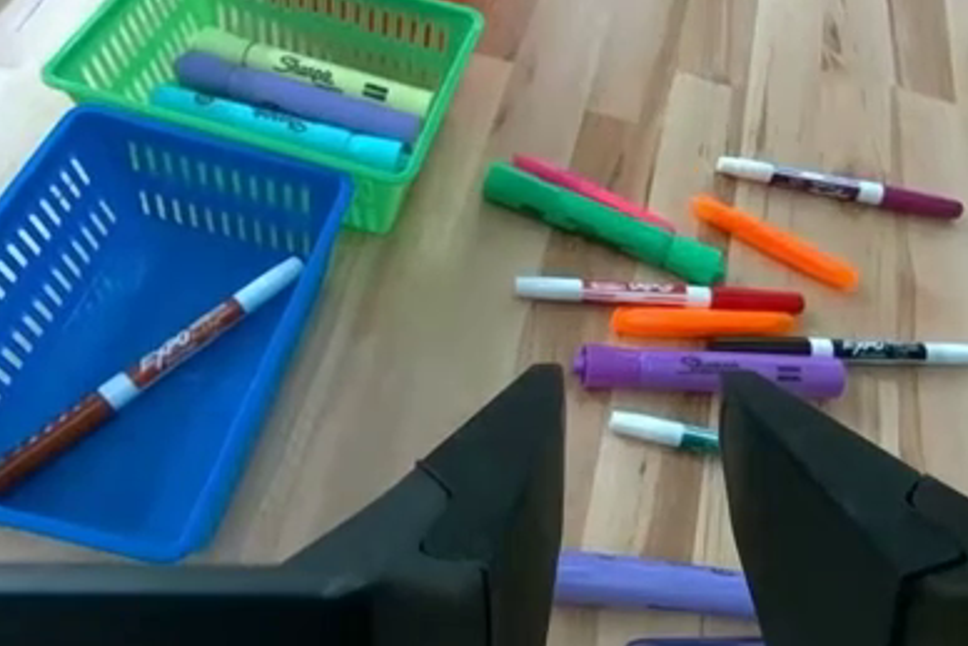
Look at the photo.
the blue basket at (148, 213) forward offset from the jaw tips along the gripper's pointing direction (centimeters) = 23.6
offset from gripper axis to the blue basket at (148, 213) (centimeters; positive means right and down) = -19.8, 3.9
